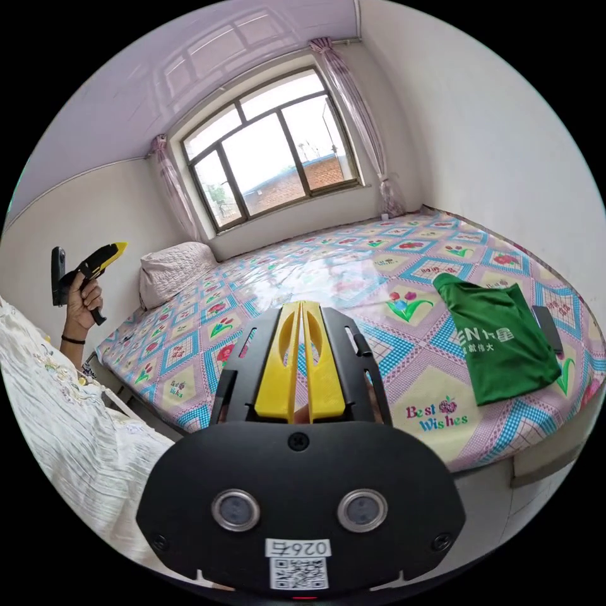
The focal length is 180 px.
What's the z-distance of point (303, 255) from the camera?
~113.4cm
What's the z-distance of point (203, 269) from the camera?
~192.9cm
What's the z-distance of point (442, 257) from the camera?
~55.9cm
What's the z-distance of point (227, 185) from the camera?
~178.3cm
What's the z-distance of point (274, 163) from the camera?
~155.9cm
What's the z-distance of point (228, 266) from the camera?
~174.9cm
